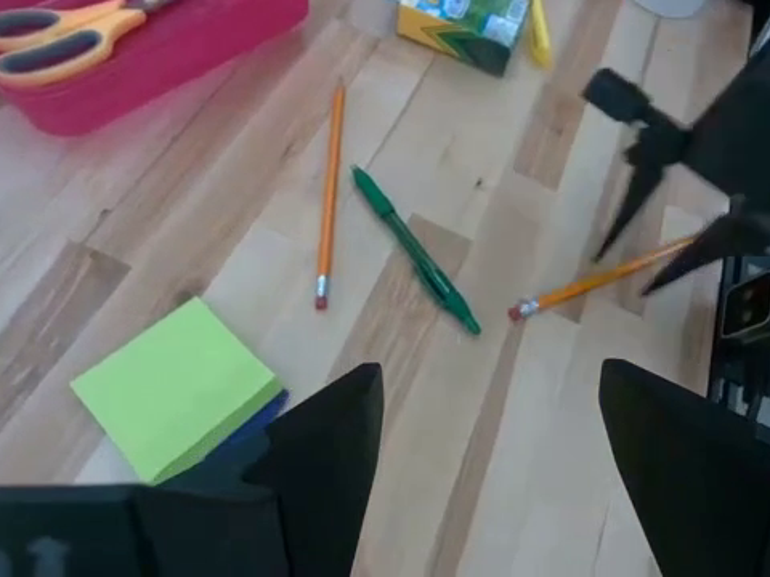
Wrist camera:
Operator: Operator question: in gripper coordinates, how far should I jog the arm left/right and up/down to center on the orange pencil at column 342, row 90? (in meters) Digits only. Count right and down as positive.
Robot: [-0.087, -0.067]
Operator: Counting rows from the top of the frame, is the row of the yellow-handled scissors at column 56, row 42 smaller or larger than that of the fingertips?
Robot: Smaller
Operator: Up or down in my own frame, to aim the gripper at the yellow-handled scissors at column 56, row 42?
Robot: up
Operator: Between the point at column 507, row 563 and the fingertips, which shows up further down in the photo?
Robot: The point at column 507, row 563
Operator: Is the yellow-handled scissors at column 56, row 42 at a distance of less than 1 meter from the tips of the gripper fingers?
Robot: Yes
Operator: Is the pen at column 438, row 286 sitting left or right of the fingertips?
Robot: left
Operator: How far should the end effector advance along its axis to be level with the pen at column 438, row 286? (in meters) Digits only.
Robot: 0.222
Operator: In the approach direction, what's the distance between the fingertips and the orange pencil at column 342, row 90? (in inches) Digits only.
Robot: 12.9
